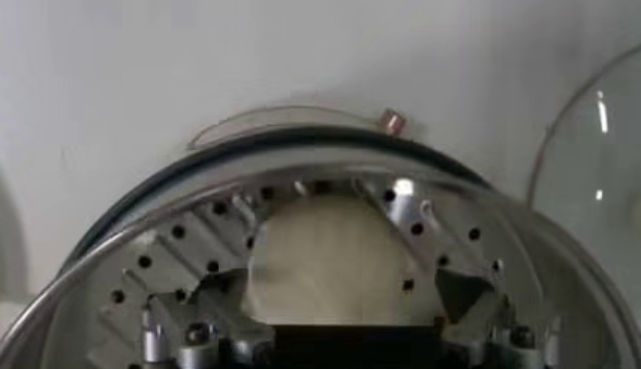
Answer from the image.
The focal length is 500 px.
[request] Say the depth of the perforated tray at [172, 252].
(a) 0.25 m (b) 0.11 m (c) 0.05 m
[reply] (a)
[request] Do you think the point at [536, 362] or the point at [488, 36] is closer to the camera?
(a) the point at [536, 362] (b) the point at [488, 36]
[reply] (a)
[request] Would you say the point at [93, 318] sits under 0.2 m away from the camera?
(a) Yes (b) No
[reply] (b)
